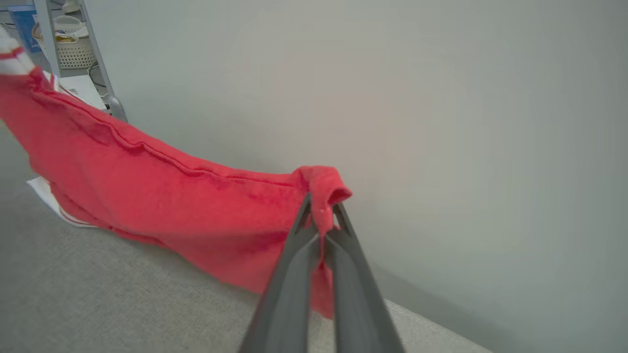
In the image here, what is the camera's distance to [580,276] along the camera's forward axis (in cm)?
25.7

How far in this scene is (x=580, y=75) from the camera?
18.1 cm

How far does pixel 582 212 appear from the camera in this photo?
0.740 feet

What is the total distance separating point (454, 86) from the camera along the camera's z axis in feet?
0.733

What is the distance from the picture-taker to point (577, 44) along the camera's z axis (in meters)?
0.172

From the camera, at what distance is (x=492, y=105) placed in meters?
0.217

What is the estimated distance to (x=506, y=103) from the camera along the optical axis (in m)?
0.212
